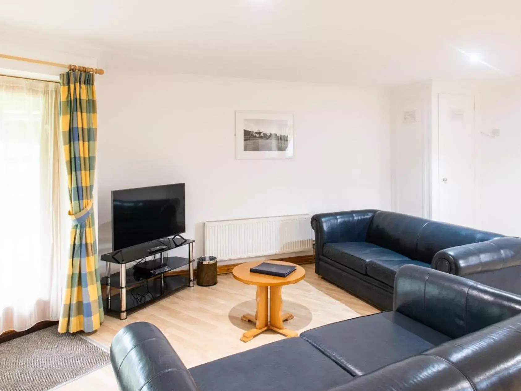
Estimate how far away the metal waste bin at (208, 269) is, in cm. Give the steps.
Endpoints: (206, 256), (206, 286)
Actual size ≈ 34.8 cm
Apparent size = 286 − 256 = 30 px
Focal length ≈ 350 px
Distance = focal length × actual size ÷ apparent size = 350 × 34.8 ÷ 30 = 406.0 cm
